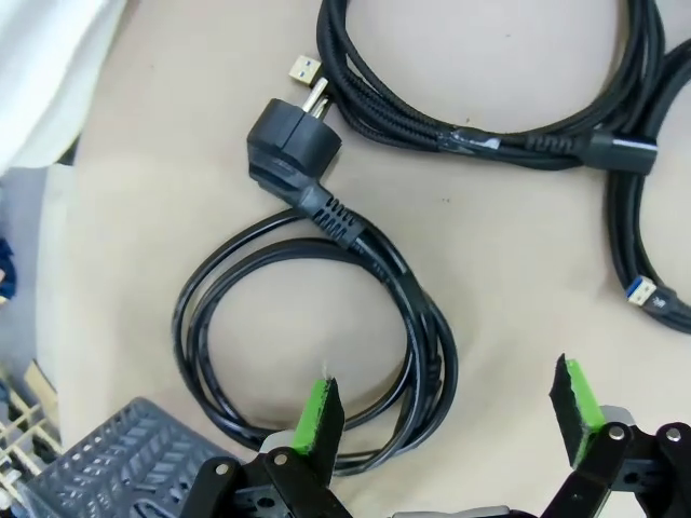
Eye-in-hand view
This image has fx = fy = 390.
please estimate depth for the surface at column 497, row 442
approximately 20.9 cm
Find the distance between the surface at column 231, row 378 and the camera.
approximately 23.5 cm
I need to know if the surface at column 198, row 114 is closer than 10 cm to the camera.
no
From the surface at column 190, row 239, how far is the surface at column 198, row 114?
approximately 7.0 cm
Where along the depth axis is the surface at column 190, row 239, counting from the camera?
approximately 21.1 cm
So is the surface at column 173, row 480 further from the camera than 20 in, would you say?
no
